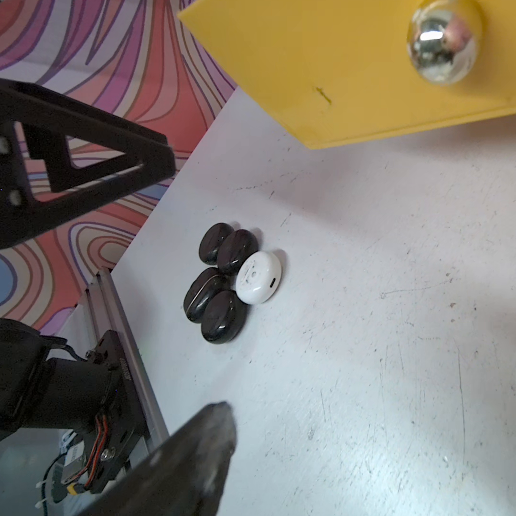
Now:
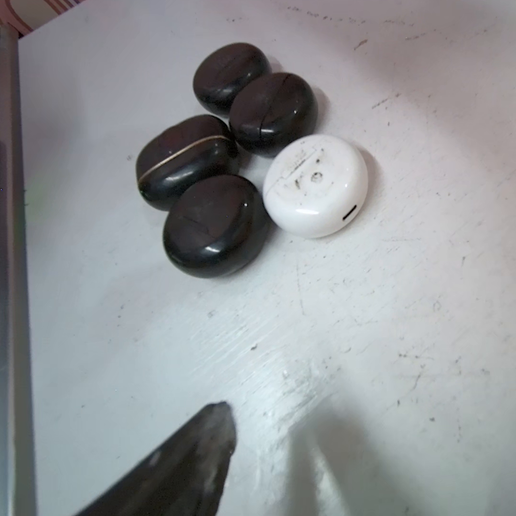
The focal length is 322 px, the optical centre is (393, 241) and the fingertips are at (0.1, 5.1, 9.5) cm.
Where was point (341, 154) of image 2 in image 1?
[261, 258]
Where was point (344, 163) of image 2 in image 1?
[263, 261]
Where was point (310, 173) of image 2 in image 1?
[250, 274]
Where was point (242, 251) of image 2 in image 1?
[235, 322]
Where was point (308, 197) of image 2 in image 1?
[252, 284]
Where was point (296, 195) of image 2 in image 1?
[247, 286]
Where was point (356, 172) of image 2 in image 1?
[270, 263]
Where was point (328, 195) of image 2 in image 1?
[260, 279]
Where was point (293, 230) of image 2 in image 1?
[253, 303]
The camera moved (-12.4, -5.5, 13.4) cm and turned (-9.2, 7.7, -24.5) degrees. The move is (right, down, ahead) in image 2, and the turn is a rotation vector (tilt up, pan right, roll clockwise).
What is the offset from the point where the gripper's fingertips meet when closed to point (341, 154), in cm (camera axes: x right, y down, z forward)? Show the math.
Same point in image 1: (261, 258)
Lens distortion: small
With the camera's turn undone = (261, 258) rotated by (9.2, -7.7, 24.5) degrees = (222, 136)
Parallax in x = 222 - 341 = -119 px
Pixels from centre = 222 - 393 = -171 px
Depth = (focal length * move right - pixels from centre * move ahead) / parallax = (322 * (-12.4) - (-171) * 13.4) / (-119) = (-3992.8 - (-2291.4)) / (-119) = -1701.4 / (-119) = 14.3 cm
Right of the camera: about -2.3 cm
Down from the camera: about -3.6 cm
Offset = (right, down, depth) - fingertips = (-2.3, -3.6, 14.3) - (0.1, 5.1, 9.5) = (-2.4, -8.7, 4.8) cm
Between the fingers? no
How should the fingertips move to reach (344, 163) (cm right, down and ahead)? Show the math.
Same point in image 1: (263, 261)
Lens distortion: small
With the camera's turn undone = (263, 261) rotated by (9.2, -7.7, 24.5) degrees = (223, 140)
Parallax in x = 223 - 344 = -121 px
Pixels from centre = 223 - 393 = -170 px
Depth = (focal length * move right - pixels from centre * move ahead) / parallax = (322 * (-12.4) - (-170) * 13.4) / (-121) = (-3992.8 - (-2278)) / (-121) = -1714.8 / (-121) = 14.2 cm
Right of the camera: about -2.2 cm
Down from the camera: about -3.2 cm
Offset = (right, down, depth) - fingertips = (-2.2, -3.2, 14.2) - (0.1, 5.1, 9.5) = (-2.3, -8.3, 4.7) cm
Between the fingers? no
